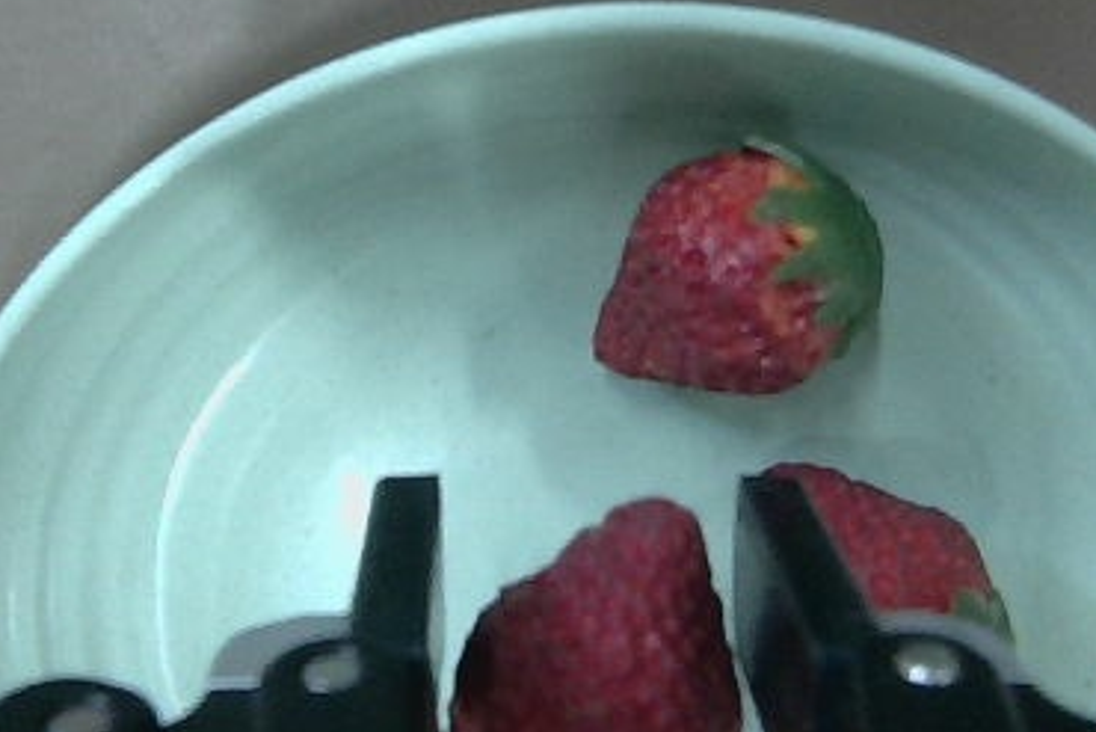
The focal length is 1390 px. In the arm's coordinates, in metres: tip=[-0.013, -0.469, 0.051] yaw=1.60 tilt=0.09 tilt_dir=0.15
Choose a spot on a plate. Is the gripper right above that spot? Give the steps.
Plate: at (348, 283)
Where the gripper would land: (594, 567)
Gap right in the image ~ -0.030 m
Gap up in the image ~ 0.023 m
Image right, in the arm's axes = (cos(yaw), sin(yaw)) = (cos(1.60), sin(1.60)) = (-0.029, 1.000)
Image up, in the arm's axes = (-sin(yaw), cos(yaw)) = (-1.000, -0.029)
Move = gap right * image right + gap up * image up = -0.030 * (-0.029, 1.000) + 0.023 * (-1.000, -0.029) = (-0.022, -0.031) m
Goal = tip + move = (-0.013, -0.469) + (-0.022, -0.031) = (-0.035, -0.500) m
Distance to move = sqrt((-0.022)**2 + (-0.031)**2) = 0.038 m
Lined up (within 0.02 m)? 0.038 >= 0.02, so no
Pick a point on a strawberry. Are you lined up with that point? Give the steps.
Strawberry: at (593, 697)
Where the gripper would land: (594, 567)
Gap right in the image ~ 0.000 m
Gap up in the image ~ -0.009 m
Image right, in the arm's axes = (cos(yaw), sin(yaw)) = (cos(1.60), sin(1.60)) = (-0.029, 1.000)
Image up, in the arm's axes = (-sin(yaw), cos(yaw)) = (-1.000, -0.029)
Move = gap right * image right + gap up * image up = 0.000 * (-0.029, 1.000) + (-0.009) * (-1.000, -0.029) = (0.009, 0.000) m
Goal = tip + move = (-0.013, -0.469) + (0.009, 0.000) = (-0.004, -0.469) m
Distance to move = sqrt(0.009**2 + 0.000**2) = 0.009 m
Lined up (within 0.02 m)? 0.009 < 0.02, so yes
